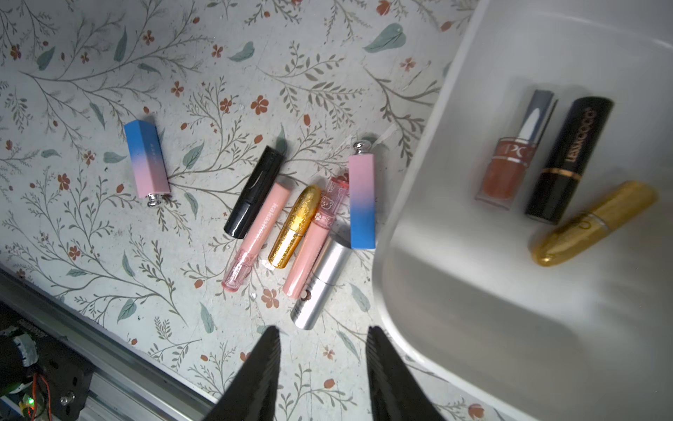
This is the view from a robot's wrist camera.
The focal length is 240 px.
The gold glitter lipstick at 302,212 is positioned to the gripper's left.
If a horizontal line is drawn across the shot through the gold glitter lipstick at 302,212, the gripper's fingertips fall below it.
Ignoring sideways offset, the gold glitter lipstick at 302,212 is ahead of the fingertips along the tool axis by 0.120 m.
